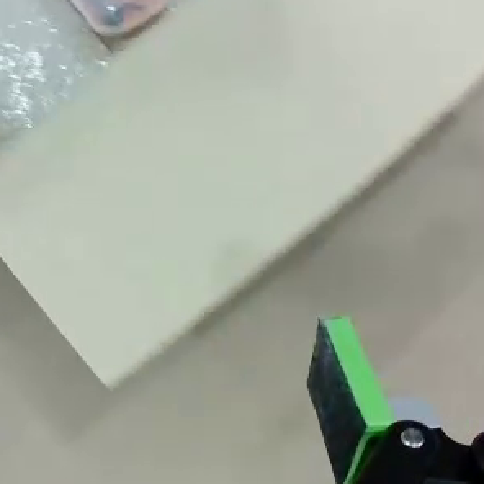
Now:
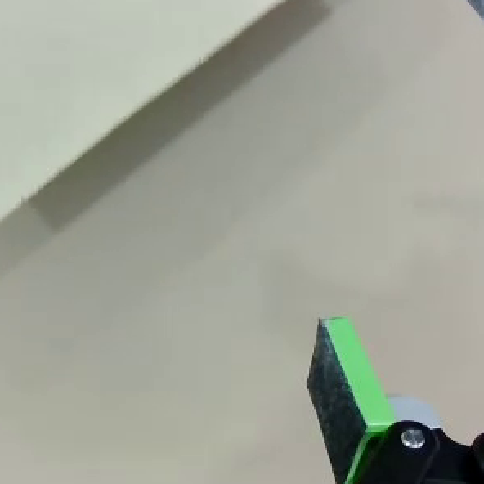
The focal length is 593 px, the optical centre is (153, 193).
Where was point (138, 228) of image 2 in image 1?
hidden
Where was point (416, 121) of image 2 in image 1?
out of view
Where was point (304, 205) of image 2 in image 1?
[381, 233]
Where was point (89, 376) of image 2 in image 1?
[168, 414]
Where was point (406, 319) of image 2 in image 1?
[479, 342]
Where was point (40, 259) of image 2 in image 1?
hidden
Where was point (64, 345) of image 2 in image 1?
[143, 385]
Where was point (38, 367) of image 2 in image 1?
[117, 407]
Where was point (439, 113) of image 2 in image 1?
out of view
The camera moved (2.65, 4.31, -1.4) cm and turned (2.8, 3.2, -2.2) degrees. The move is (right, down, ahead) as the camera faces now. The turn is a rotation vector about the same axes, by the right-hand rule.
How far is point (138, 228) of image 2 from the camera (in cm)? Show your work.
In image 1: hidden, so can't triangulate
Estimated depth: about 39.3 cm
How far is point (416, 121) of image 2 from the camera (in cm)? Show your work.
In image 1: out of view, so can't triangulate
Estimated depth: about 40.6 cm
